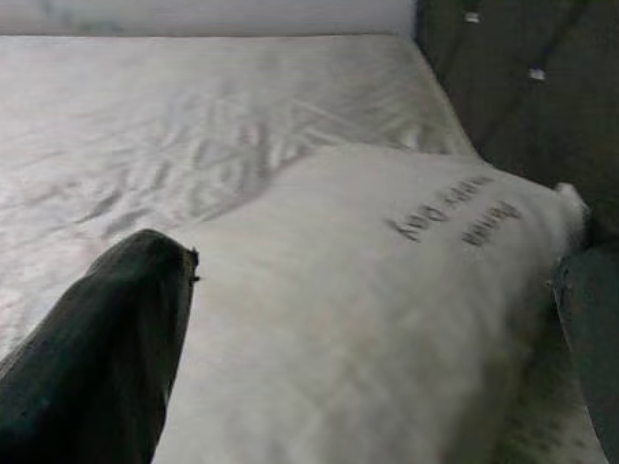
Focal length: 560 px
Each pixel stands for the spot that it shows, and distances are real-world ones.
**Question:** What's the distance between the point at 515,205 and the point at 517,239? Use a full sentence.
**Answer:** The distance of the point at 515,205 from the point at 517,239 is about 4.6 centimeters.

**Question:** I'm checking: the tufted headboard at pixel 577,38 further than 100 centimeters from the camera?
**Answer:** Nope

**Question:** What's the range from the camera to the point at 515,205? Tell me briefly.
**Answer:** The point at 515,205 is at a depth of 51.4 centimeters.

**Question:** What depth does the camera see the point at 224,92 at? Use a full sentence.
**Answer:** In camera coordinates, the point at 224,92 has a depth of 105.2 centimeters.

